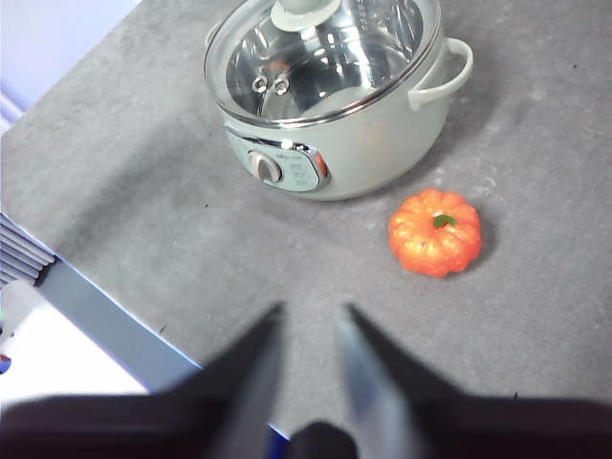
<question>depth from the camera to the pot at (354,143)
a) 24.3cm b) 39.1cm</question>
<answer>b</answer>
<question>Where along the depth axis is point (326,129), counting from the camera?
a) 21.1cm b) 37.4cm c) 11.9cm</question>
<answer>b</answer>
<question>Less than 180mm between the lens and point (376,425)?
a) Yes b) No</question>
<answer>a</answer>
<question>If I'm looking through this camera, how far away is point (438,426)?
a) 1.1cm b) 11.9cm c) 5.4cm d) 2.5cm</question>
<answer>c</answer>
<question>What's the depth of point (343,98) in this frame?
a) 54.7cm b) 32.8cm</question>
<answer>a</answer>
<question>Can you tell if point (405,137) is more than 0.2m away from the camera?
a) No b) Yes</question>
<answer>b</answer>
